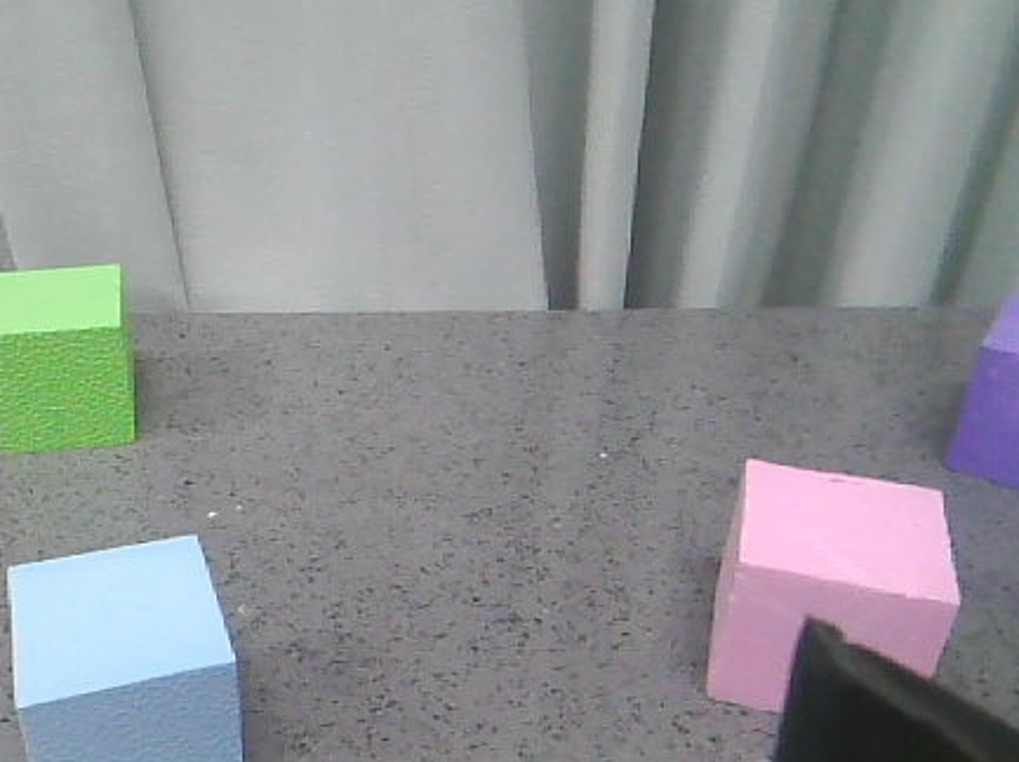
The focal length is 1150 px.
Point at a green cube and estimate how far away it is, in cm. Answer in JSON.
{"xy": [52, 325], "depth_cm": 49.0}
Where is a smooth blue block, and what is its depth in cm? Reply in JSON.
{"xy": [128, 673], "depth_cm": 32.0}
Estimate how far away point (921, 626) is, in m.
0.348
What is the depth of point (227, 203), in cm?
60.8
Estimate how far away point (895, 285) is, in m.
0.627
